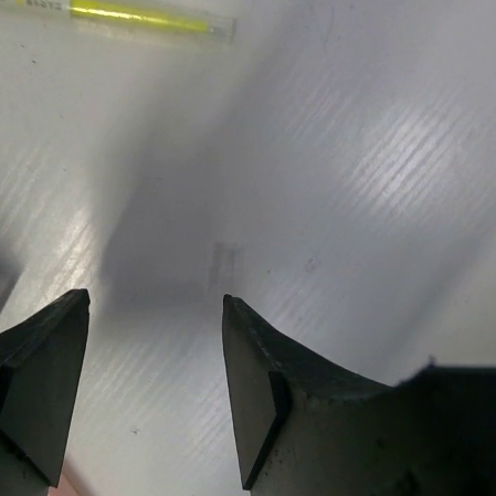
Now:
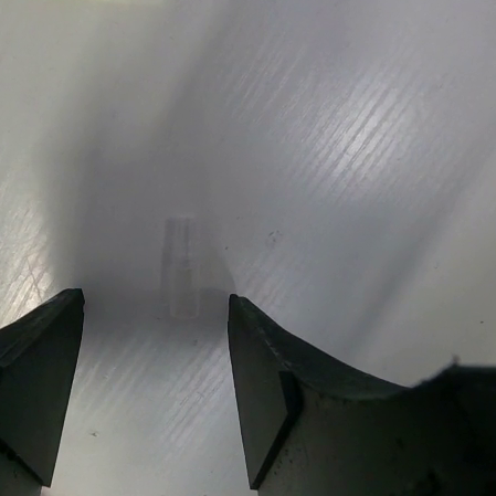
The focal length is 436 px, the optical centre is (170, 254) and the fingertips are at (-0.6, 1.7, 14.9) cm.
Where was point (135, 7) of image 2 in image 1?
[202, 54]
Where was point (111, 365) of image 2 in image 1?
[155, 369]
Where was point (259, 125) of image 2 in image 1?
[304, 162]
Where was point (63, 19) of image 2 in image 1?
[138, 62]
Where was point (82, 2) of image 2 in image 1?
[156, 48]
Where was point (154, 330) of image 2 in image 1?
[194, 341]
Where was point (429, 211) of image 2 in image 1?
[461, 249]
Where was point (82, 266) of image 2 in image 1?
[131, 277]
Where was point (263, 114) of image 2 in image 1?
[310, 152]
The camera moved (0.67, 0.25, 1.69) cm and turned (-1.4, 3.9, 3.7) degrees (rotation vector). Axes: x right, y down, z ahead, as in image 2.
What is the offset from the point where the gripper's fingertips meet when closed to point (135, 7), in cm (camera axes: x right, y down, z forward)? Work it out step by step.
Match in image 1: (202, 54)
Lens distortion: small
Corrected for the turn = (202, 54) rotated by (1.4, -3.9, -3.7) degrees = (159, 41)
Disparity in y = 41 - 7 = 34 px
Pixels from centre = 41 - 254 = -213 px
Depth = (focal length * move down - pixels from centre * move ahead) / disparity = (436 * 0.25 - (-213) * 1.69) / 34 = (109 - (-359.97)) / 34 = 468.97 / 34 = 13.8 cm
Right of the camera = (x - centre x) * depth / focal length = (135 - 170) * 13.8 / 436 = -1.1 cm
Down from the camera = (y - centre y) * depth / focal length = (7 - 254) * 13.8 / 436 = -7.8 cm
From the fingertips = (right, down, depth) - fingertips = (-1.1, -7.8, 13.8) - (-0.6, 1.7, 14.9) = (-0.5, -9.5, -1.1) cm
Between the fingers? no
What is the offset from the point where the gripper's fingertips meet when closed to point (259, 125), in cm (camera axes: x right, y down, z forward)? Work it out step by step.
Match in image 1: (304, 162)
Lens distortion: small
Corrected for the turn = (304, 162) rotated by (1.4, -3.9, -3.7) degrees = (266, 145)
Disparity in y = 145 - 125 = 20 px
Pixels from centre = 145 - 254 = -109 px
Depth = (focal length * move down - pixels from centre * move ahead) / disparity = (436 * 0.25 - (-109) * 1.69) / 20 = (109 - (-184.21)) / 20 = 293.21 / 20 = 14.7 cm
Right of the camera = (x - centre x) * depth / focal length = (259 - 170) * 14.7 / 436 = 3.0 cm
Down from the camera = (y - centre y) * depth / focal length = (125 - 254) * 14.7 / 436 = -4.3 cm
From the fingertips = (right, down, depth) - fingertips = (3.0, -4.3, 14.7) - (-0.6, 1.7, 14.9) = (3.6, -6.0, -0.2) cm
Between the fingers? no
